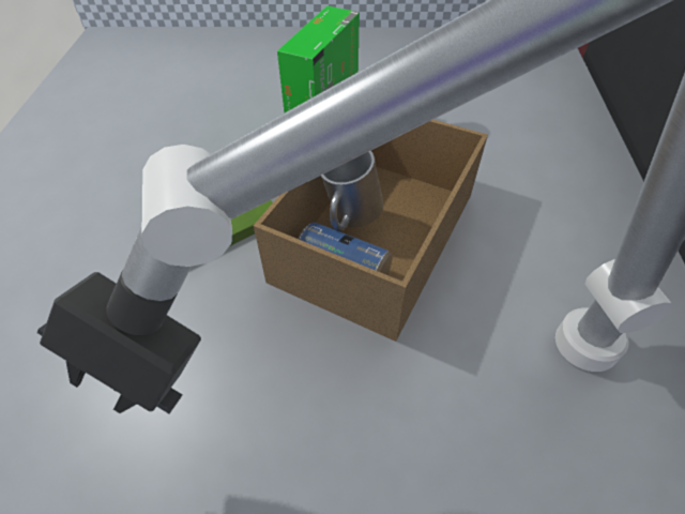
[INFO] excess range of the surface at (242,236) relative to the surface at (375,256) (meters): 0.10
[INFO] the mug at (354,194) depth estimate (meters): 0.63
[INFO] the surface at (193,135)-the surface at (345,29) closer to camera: surface at (345,29)
